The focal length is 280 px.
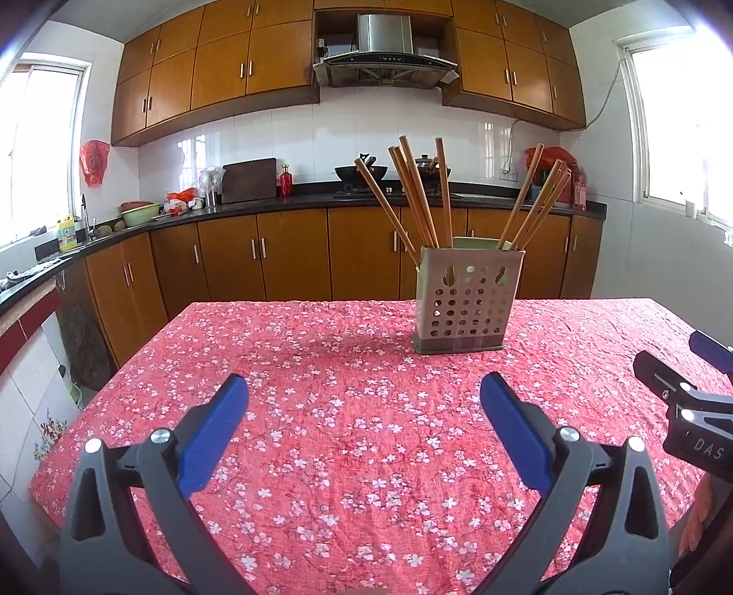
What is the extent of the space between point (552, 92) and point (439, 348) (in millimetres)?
2124

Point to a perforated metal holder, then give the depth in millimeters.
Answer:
(463, 300), 321 millimeters

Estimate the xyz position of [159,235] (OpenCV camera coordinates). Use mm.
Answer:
(-1220, -373, 1305)

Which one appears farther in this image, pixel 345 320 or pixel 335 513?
pixel 345 320

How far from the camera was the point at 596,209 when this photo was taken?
1.433 meters

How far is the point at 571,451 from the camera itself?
5.5 cm

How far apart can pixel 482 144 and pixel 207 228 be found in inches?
75.11

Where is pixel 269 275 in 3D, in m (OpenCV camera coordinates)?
(-0.519, -0.128, 1.449)

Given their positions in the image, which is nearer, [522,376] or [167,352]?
[522,376]

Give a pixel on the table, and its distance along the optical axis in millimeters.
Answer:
[320,439], 226 millimeters

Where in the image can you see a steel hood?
(385, 55)

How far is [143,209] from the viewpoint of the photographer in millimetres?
1444

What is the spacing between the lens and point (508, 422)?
0.271 ft

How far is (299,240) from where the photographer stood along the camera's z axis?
1.387 metres

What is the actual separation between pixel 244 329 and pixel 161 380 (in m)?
0.159

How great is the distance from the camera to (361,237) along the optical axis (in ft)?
4.603

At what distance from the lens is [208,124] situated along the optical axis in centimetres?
154.3

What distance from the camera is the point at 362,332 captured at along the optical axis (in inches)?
15.94

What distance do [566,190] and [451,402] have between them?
1.994 meters

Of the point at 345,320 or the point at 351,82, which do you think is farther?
the point at 351,82
